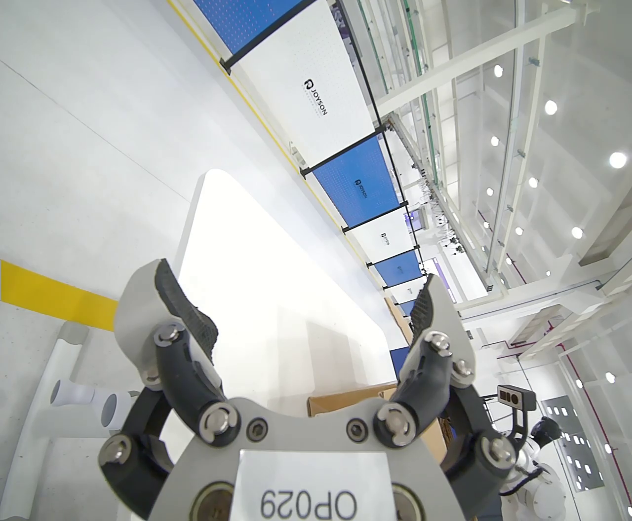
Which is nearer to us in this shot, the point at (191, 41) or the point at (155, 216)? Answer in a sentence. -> Of the point at (191, 41) and the point at (155, 216), the camera is closer to the point at (155, 216).
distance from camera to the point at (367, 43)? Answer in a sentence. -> The estimated depth of the point at (367, 43) from the camera is 4.10 m.
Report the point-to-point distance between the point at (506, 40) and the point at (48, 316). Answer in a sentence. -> The point at (48, 316) lies at a distance from the point at (506, 40) of about 4.18 m.
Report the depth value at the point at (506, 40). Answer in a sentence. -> The point at (506, 40) sits 2.25 m from the camera.
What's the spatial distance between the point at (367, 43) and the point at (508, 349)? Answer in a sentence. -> Taking depth into account, the point at (367, 43) and the point at (508, 349) are 9.05 m apart.
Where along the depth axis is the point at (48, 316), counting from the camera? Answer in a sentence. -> The point at (48, 316) is at a depth of 0.58 m.
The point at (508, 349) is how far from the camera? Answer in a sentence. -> The estimated depth of the point at (508, 349) from the camera is 7.13 m.
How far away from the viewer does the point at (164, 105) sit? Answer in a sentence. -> The point at (164, 105) appears at a camera distance of 1.24 m.
